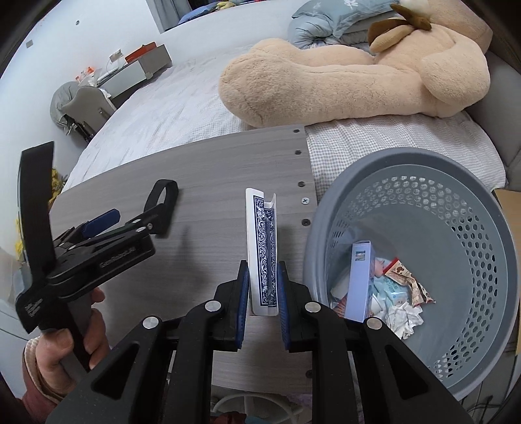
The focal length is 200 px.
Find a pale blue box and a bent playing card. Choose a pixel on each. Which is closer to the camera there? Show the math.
Pale blue box: at (358, 277), depth ≈ 26.3 cm
Bent playing card: at (262, 248), depth ≈ 12.5 cm
Comparison: 12.5 < 26.3
Closer: bent playing card
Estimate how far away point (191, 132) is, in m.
0.492
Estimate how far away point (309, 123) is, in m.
0.385
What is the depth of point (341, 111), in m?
0.362
